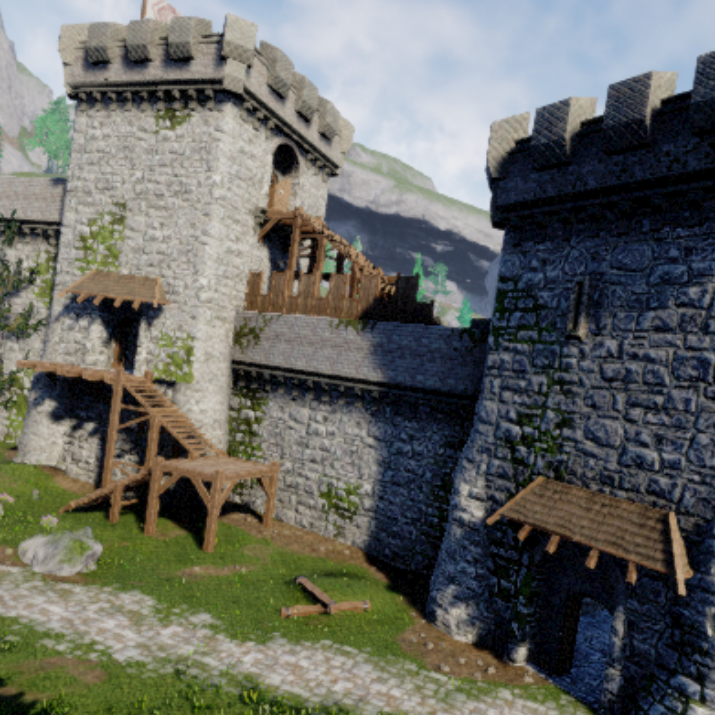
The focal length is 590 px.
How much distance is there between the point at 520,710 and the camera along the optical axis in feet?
46.5

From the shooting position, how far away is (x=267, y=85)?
31401mm

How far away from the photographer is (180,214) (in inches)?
1213

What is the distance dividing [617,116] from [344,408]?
16.2 metres

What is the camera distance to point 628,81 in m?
15.5

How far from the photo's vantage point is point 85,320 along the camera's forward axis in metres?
33.0

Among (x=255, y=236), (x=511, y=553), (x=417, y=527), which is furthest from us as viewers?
(x=255, y=236)

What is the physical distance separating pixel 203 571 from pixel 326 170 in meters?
25.2

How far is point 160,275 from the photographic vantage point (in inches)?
1223

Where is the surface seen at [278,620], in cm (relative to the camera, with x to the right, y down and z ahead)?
(-243, 843, 1854)

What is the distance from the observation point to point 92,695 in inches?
543

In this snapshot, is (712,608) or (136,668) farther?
(136,668)

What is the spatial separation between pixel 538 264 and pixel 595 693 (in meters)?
13.0

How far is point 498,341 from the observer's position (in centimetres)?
1942

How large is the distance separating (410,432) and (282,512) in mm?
8551

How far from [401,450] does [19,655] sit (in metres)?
14.2

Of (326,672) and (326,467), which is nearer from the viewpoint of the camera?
(326,672)

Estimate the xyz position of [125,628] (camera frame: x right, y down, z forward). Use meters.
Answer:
(-6.53, 7.81, 17.27)

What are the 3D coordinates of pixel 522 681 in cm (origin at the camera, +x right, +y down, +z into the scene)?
(476, 938, 1571)

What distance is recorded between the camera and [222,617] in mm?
18438

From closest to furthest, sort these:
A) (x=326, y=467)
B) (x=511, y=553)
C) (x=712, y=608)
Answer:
(x=712, y=608) → (x=511, y=553) → (x=326, y=467)

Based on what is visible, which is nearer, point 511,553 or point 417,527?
point 511,553

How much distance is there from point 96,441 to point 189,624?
668 inches
